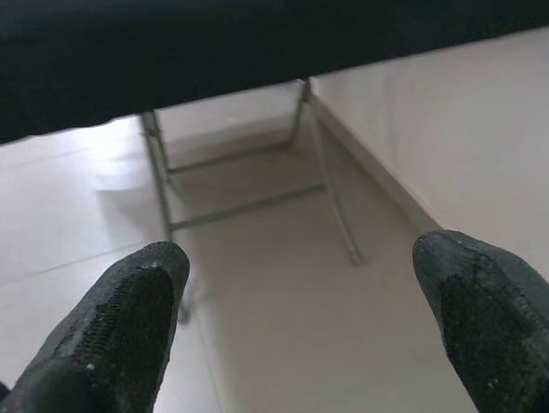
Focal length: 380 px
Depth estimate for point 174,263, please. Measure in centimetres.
9.0
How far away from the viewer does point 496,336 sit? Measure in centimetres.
6.7
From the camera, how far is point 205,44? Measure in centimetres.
32.0
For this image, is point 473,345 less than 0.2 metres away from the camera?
Yep
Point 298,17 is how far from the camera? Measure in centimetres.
32.2
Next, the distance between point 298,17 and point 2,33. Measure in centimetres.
23.3
